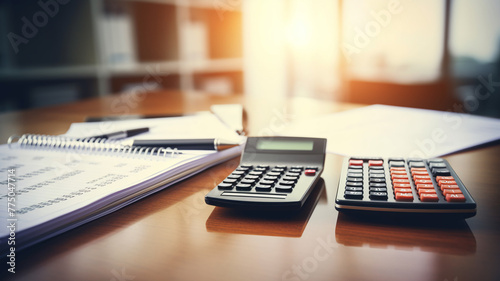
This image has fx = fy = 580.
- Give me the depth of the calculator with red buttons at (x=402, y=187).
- 0.489 m.
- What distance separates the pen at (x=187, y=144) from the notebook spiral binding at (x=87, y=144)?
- 0.109 m.
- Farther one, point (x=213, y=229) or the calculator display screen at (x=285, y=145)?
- The calculator display screen at (x=285, y=145).
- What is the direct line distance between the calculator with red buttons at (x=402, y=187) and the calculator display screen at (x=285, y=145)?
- 0.143 m.
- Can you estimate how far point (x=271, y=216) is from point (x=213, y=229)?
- 0.051 m.
